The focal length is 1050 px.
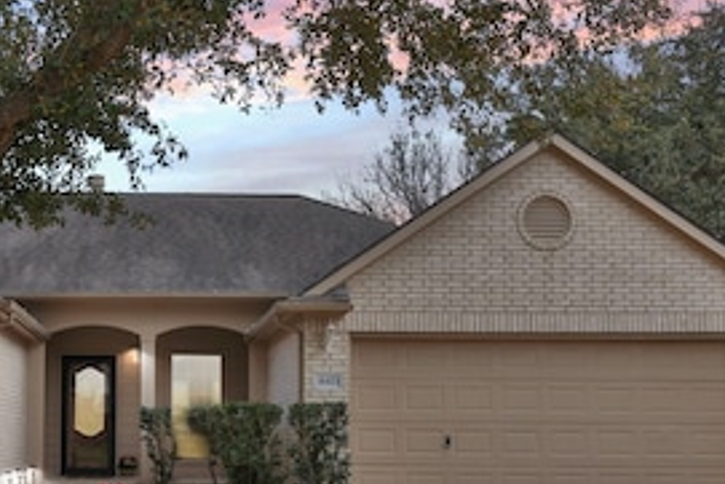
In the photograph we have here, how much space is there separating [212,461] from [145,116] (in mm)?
6394

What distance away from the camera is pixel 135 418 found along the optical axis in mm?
17429

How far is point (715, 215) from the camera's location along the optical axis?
2200cm

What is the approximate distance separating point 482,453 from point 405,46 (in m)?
5.72

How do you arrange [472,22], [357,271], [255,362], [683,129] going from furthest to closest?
[683,129]
[255,362]
[357,271]
[472,22]

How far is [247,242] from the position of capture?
59.6ft

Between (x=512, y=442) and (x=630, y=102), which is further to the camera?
(x=512, y=442)

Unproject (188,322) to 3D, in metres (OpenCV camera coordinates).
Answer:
(-2.79, 1.28, 16.66)

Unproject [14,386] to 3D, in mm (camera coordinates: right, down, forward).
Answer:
(-5226, 2165, 15169)

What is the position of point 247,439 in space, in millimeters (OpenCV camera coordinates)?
(-1508, 2607, 13663)

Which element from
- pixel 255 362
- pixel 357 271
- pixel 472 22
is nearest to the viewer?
pixel 472 22

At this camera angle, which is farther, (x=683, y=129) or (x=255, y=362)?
(x=683, y=129)

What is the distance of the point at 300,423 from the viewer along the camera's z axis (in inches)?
525

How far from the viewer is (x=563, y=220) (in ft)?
47.4

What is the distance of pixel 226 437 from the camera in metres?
14.0

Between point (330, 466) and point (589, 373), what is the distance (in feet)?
12.3

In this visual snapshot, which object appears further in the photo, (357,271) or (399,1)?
(357,271)

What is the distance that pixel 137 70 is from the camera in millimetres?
9838

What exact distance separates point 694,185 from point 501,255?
31.4 feet

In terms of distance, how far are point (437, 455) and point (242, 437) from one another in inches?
101

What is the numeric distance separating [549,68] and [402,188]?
22768 mm

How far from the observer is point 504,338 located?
1425 cm

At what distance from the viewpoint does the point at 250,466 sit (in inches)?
536
